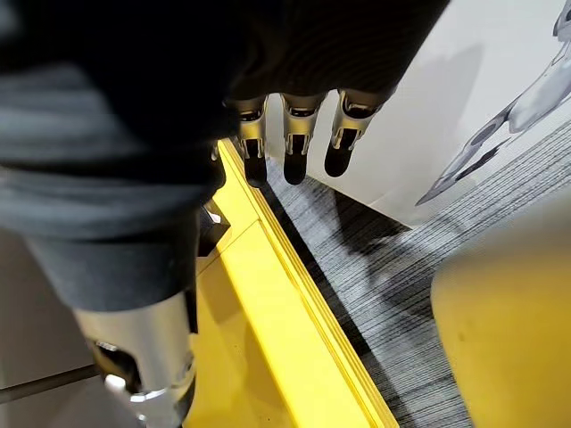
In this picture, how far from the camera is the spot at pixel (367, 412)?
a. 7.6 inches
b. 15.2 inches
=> b
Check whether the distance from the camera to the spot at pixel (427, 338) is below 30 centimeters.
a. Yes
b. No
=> b
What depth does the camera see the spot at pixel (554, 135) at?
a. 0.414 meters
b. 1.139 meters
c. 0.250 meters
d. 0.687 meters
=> a
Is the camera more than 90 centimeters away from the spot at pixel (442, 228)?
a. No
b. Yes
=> a
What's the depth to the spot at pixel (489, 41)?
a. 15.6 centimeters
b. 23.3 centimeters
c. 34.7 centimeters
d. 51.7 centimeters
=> a
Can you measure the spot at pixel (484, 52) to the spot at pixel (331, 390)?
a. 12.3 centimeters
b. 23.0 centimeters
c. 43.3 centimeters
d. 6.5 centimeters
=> c
